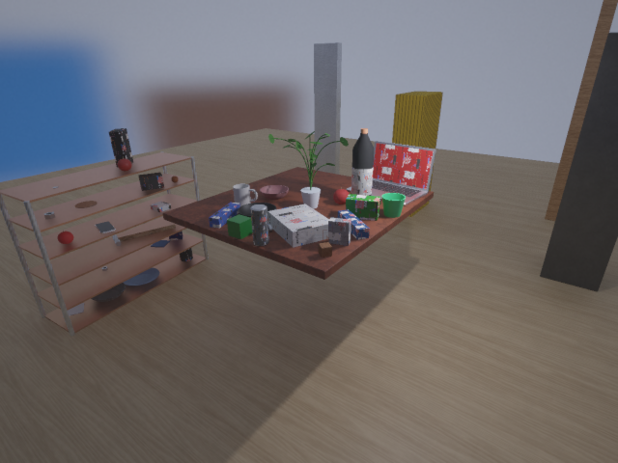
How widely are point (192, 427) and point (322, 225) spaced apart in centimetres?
85.8

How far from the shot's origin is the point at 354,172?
1555 millimetres

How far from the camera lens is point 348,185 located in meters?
1.847

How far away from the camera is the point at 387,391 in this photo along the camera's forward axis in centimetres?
146.9

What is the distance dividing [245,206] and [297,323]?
686mm

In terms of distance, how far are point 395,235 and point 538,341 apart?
4.026ft

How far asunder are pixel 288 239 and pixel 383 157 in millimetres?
812

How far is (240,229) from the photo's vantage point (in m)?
1.288

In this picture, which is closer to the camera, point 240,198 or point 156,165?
point 240,198

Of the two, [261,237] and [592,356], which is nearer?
[261,237]

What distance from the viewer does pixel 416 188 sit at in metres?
1.743

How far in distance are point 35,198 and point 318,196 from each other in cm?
117.5

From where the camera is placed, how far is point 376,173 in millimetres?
1871

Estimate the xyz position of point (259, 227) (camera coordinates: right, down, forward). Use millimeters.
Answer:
(-162, -14, 1216)

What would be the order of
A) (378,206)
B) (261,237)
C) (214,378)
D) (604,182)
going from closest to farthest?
(261,237), (378,206), (214,378), (604,182)

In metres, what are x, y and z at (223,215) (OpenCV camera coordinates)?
(-0.322, -0.060, 1.409)

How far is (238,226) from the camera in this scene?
128.1 cm

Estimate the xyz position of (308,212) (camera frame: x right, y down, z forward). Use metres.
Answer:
(-0.002, -0.069, 1.367)

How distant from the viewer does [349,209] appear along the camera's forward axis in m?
1.451

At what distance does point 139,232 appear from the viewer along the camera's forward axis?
213.8cm

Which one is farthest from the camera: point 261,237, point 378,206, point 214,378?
point 214,378

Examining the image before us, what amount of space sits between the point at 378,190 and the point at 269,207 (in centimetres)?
53.6

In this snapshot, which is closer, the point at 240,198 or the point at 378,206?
the point at 378,206
